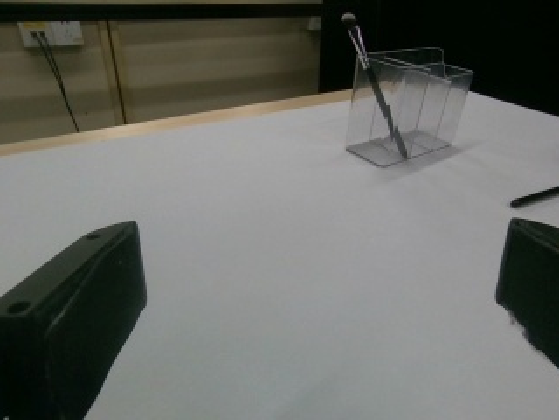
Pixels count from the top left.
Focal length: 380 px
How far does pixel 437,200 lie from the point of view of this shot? Looking through the camera, pixel 437,200 is about 33.7 centimetres away.
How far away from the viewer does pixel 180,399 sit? The estimated depth of pixel 180,399 from the camera is 17.4 centimetres.
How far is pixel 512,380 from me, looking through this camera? Pixel 512,380 lies at roughly 18.9 centimetres from the camera.
